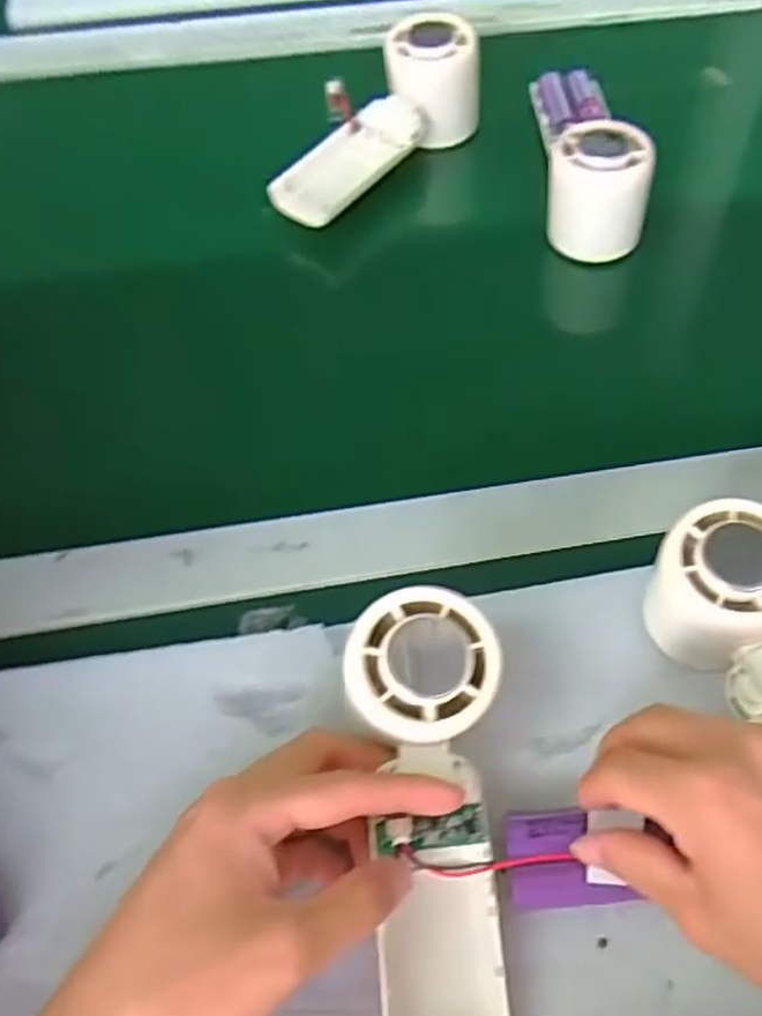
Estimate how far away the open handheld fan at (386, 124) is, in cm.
49.4
